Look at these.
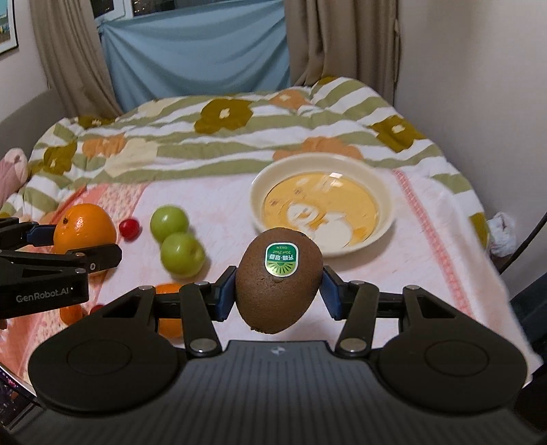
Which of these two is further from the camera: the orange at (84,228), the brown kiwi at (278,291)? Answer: The orange.
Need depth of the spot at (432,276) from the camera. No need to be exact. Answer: 265 mm.
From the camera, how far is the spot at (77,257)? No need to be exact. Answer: 120 mm.
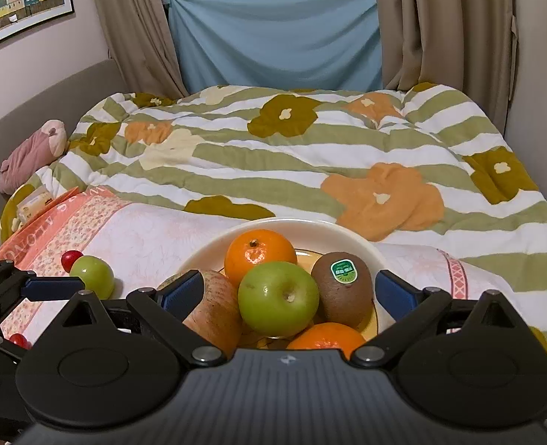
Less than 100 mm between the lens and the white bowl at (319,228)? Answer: No.
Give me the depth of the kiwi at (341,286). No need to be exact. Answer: 195 mm.
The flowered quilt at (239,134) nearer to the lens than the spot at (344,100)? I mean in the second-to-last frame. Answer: Yes.
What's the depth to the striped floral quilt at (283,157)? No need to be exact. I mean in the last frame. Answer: 748 mm.
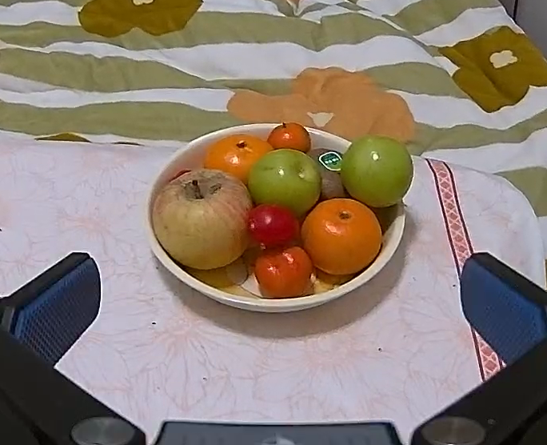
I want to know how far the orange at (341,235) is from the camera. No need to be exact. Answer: 421 mm.
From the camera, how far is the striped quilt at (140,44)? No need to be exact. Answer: 1020 mm.
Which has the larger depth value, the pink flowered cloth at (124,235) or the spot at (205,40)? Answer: The spot at (205,40).
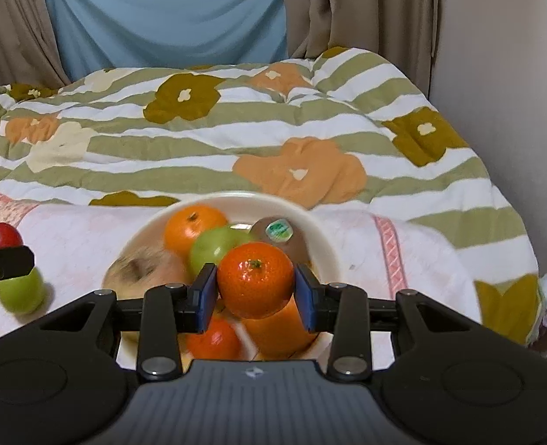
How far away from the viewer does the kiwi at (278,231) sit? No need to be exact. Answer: 269 mm.
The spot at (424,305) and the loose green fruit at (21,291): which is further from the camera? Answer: The loose green fruit at (21,291).
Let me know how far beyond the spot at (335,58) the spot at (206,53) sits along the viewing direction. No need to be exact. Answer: 320 mm.
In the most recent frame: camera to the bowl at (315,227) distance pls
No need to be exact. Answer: 288 mm.
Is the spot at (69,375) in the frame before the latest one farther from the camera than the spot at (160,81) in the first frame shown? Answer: No.
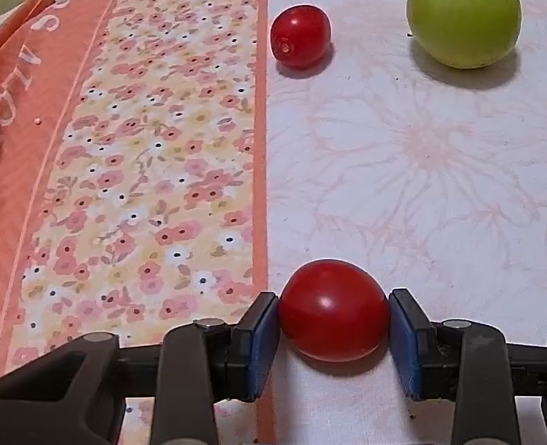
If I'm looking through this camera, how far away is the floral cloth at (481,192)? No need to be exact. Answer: 190 mm.
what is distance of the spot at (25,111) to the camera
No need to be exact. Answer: 271 mm.
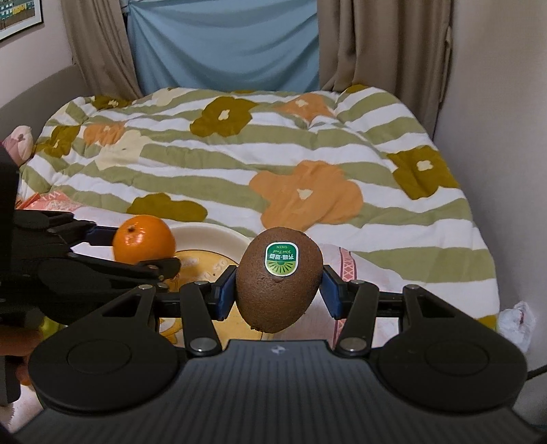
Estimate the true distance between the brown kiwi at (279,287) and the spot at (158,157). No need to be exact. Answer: 783 mm.
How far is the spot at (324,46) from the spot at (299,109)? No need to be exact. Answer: 387 mm.
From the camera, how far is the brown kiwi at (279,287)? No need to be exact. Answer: 116 mm.
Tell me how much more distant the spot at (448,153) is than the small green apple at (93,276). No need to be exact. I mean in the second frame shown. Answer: 355 mm.
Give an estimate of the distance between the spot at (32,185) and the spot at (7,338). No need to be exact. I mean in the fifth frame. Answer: 81 mm.
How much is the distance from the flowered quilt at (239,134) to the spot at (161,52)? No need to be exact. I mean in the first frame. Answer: 954 mm.
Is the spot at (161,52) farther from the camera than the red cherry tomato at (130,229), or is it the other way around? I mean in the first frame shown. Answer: The spot at (161,52).
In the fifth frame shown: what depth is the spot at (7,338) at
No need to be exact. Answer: 189 mm.
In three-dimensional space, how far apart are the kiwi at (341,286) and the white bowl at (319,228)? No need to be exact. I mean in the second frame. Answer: 75 mm.
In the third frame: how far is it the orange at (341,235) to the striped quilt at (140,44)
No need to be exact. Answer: 741 mm.
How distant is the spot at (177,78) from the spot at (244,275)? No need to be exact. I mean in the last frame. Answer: 1605 mm.
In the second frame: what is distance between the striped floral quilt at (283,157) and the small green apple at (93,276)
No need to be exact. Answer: 598 mm.
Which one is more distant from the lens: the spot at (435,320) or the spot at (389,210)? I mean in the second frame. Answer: The spot at (389,210).
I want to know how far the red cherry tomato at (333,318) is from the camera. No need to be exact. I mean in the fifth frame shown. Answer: 139 mm.
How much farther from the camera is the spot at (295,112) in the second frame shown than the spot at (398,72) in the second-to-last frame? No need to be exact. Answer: 619 mm.
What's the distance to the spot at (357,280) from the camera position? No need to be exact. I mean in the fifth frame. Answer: 144 mm.
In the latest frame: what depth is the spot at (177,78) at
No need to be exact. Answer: 1346 mm.
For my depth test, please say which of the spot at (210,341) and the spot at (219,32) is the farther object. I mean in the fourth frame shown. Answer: The spot at (219,32).
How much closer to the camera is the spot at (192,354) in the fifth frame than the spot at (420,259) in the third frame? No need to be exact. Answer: 368 mm.
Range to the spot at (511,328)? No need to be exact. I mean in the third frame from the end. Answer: 429 mm.
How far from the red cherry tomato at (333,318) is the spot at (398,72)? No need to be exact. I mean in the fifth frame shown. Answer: 146 mm.
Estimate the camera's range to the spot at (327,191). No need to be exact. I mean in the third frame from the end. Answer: 642 mm.
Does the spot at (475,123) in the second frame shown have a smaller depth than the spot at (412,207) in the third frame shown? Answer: No.
